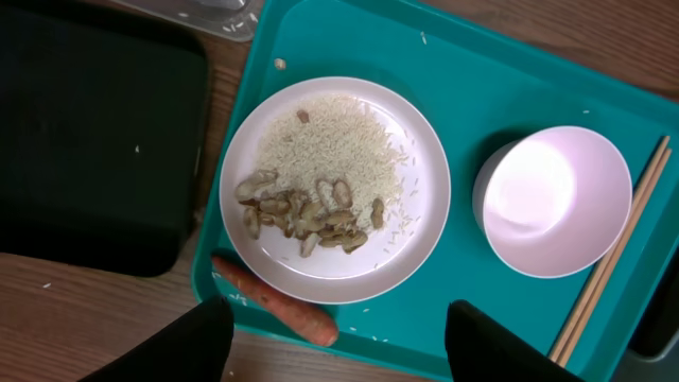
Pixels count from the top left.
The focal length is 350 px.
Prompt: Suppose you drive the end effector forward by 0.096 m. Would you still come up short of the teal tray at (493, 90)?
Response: yes

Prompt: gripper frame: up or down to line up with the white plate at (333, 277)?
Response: down

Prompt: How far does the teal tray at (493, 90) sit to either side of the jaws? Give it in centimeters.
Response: right: 13.1 cm

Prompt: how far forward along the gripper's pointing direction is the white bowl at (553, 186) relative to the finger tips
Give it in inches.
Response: around 8.0 in

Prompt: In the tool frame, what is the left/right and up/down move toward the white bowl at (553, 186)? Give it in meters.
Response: right: 0.189 m, then down: 0.056 m

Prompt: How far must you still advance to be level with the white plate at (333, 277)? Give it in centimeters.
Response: around 17.3 cm

